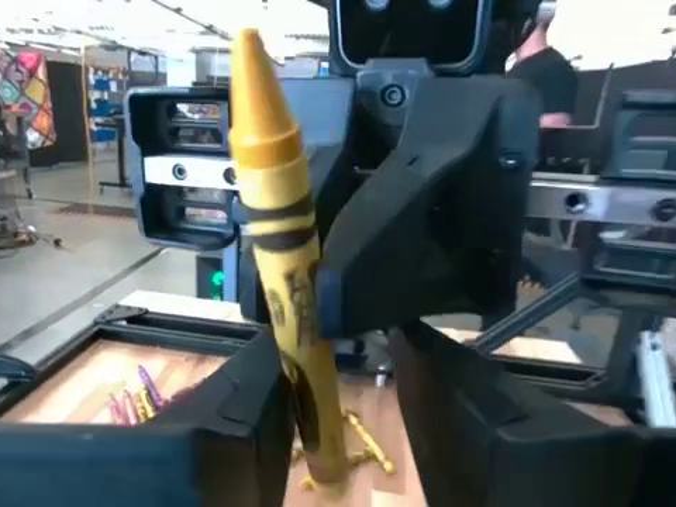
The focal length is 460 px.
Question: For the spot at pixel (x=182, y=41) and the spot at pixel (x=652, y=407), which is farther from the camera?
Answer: That's the spot at pixel (x=182, y=41).

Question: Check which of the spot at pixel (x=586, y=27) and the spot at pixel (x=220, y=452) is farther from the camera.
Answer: the spot at pixel (x=586, y=27)

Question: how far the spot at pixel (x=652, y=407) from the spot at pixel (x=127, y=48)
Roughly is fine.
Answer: approx 5.6 m

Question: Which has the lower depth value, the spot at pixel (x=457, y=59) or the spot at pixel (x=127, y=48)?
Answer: That would be the spot at pixel (x=457, y=59).

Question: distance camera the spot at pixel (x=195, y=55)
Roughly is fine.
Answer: Estimated at 4.9 m.

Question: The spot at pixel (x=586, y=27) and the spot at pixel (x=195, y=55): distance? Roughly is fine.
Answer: Somewhere around 3.8 m.

